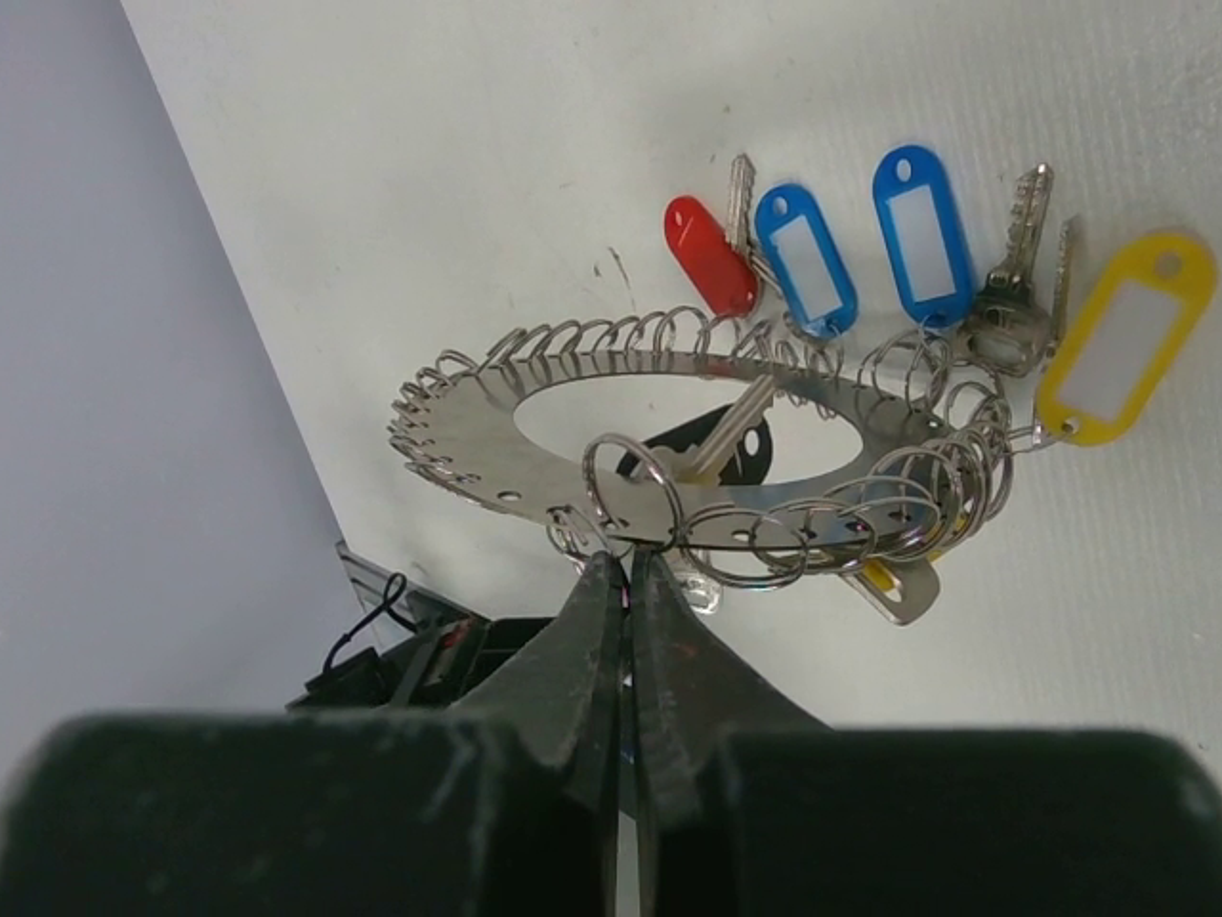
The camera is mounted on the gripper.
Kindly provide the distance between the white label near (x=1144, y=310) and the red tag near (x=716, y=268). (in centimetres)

Just about 13.3 cm.

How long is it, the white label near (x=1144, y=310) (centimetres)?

close to 3.2 cm

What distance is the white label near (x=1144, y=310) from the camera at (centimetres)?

Its depth is about 18.5 cm.

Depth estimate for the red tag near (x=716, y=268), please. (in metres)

0.279 m.

